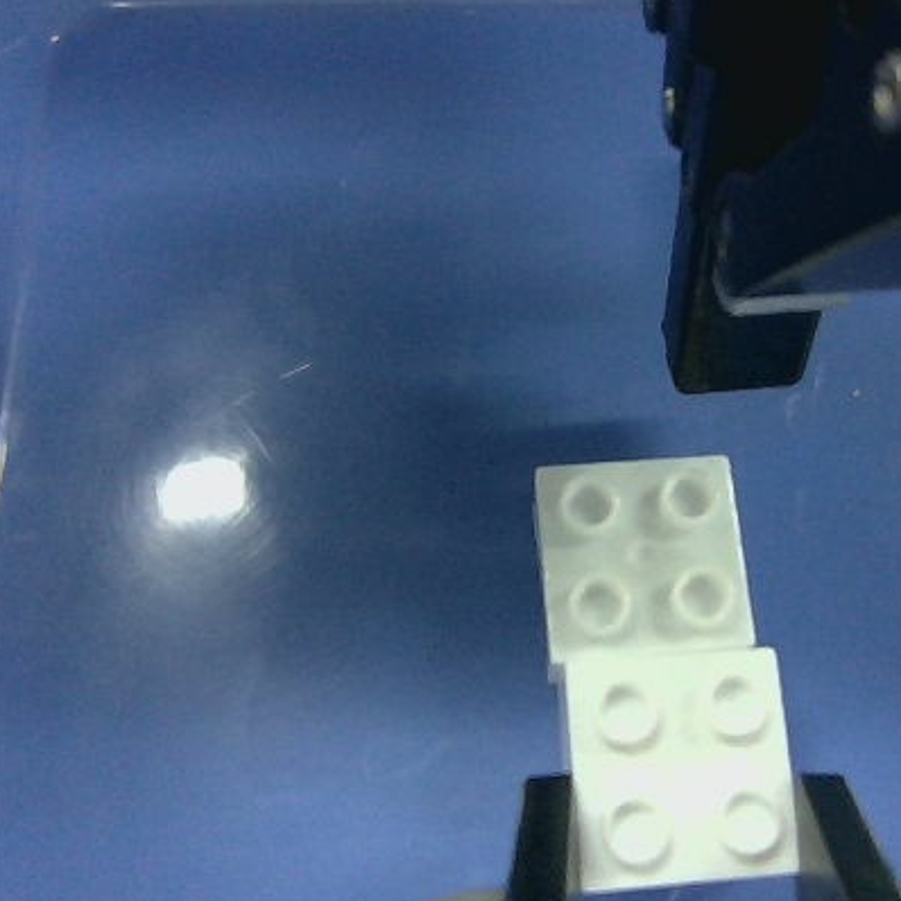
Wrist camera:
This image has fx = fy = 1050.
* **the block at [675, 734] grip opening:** 0.031 meters
